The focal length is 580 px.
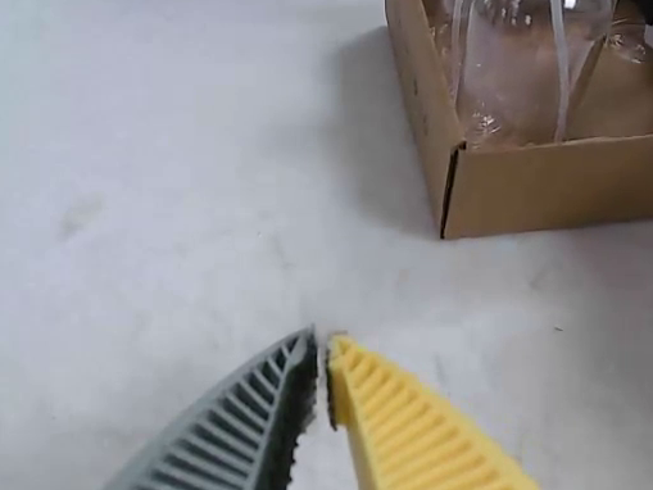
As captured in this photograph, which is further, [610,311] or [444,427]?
[610,311]

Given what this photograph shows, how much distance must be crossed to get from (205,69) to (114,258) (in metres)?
0.13

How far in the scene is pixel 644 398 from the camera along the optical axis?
0.599 ft

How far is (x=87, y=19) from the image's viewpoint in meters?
0.36

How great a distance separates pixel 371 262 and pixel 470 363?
0.06 meters

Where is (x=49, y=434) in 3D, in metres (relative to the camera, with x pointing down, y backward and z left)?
(0.061, -0.192, 0.089)

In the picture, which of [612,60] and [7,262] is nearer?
[7,262]

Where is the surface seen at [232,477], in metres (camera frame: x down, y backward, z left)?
(0.035, -0.089, 0.014)

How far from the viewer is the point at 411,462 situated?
95 mm

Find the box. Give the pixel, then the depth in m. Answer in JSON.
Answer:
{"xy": [589, 186], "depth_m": 0.214}

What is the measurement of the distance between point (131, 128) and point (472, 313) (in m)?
0.19

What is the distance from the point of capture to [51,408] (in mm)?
197

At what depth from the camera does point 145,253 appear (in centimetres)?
23.7

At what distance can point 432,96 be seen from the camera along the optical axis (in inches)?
8.61

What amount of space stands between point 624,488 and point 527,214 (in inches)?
3.99

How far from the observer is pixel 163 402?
195mm

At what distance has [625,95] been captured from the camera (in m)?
0.28

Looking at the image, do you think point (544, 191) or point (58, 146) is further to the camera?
point (58, 146)
